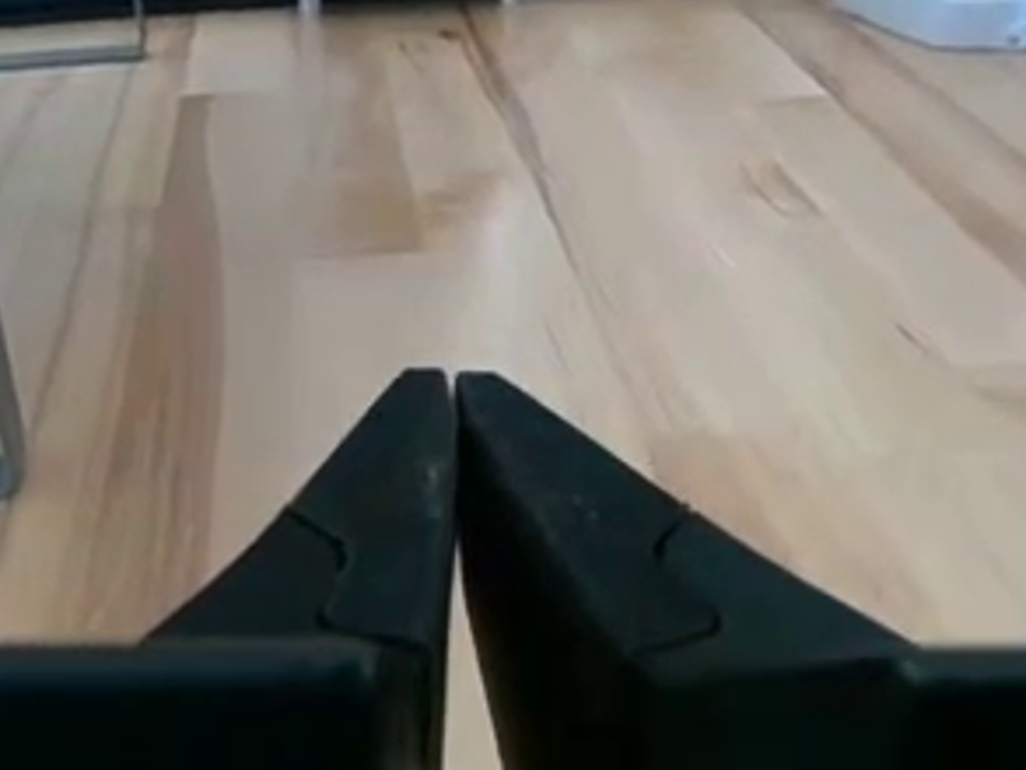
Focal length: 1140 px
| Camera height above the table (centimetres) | 19.3 |
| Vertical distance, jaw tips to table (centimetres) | 12.2 |
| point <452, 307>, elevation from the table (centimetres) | 0.0 |
